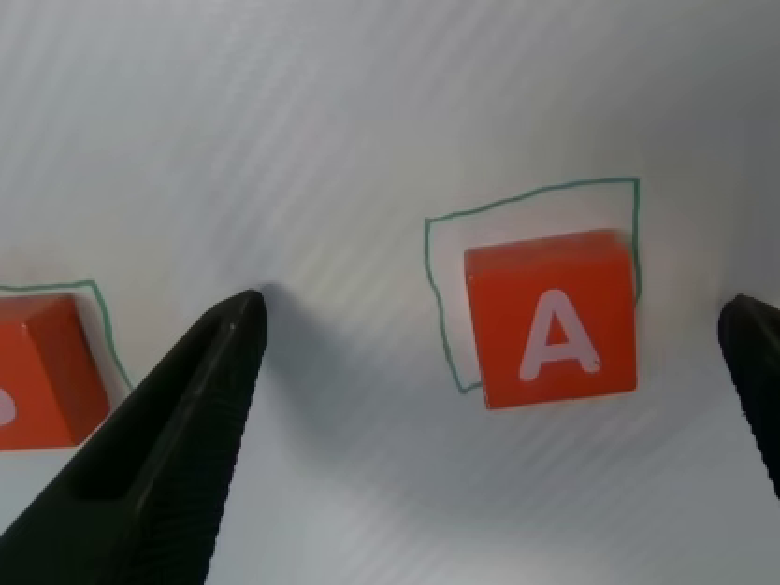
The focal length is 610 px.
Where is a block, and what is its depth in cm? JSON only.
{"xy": [556, 320], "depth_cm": 11.1}
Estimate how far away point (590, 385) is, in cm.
11.6
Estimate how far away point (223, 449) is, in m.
0.099
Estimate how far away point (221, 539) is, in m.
0.151
